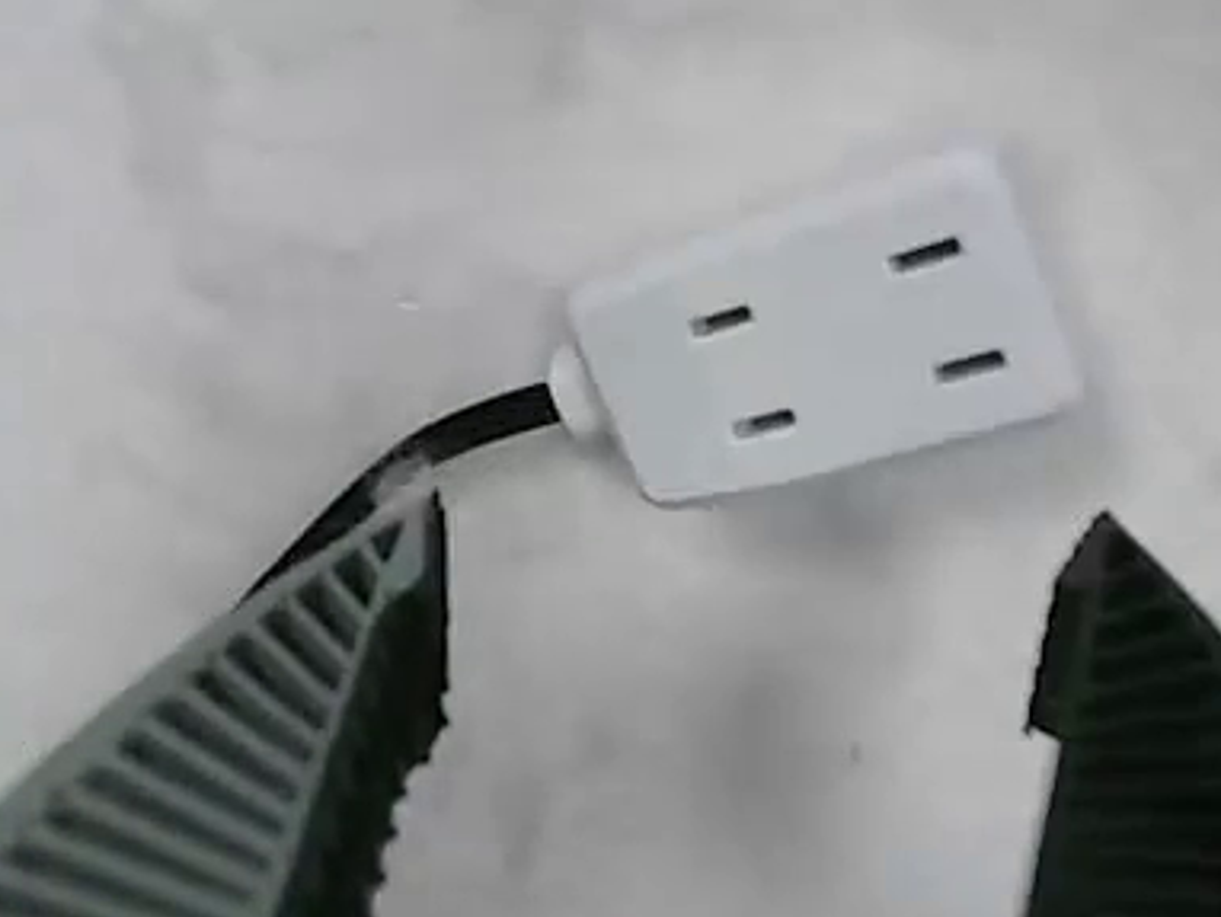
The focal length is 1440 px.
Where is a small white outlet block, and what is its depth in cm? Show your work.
Position in the image: (823, 330)
Endpoints: (602, 414), (1039, 269)
Size in pixels = sqrt((1039 - 602)^2 + (414 - 269)^2) = 460 px
True size ≈ 4.7 cm
Depth = focal length * true size / size in pixels = 1440 * 4.7 / 460 = 14.7 cm
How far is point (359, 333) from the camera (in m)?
0.190
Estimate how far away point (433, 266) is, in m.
0.182
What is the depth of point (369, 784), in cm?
9.9
